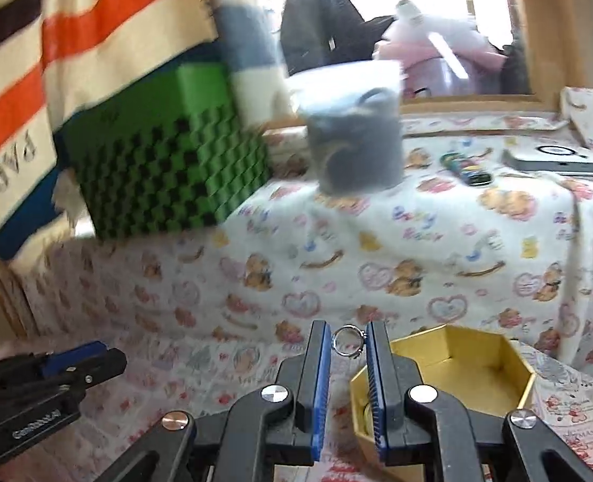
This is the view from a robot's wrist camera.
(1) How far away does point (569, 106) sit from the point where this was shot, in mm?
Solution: 234 mm.
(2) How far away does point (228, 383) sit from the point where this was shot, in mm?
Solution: 287 mm.
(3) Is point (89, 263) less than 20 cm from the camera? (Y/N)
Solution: N.
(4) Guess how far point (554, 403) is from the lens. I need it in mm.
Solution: 178 mm.
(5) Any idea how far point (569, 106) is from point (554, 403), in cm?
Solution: 29.8 cm.
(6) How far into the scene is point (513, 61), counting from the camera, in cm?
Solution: 30.9 cm.
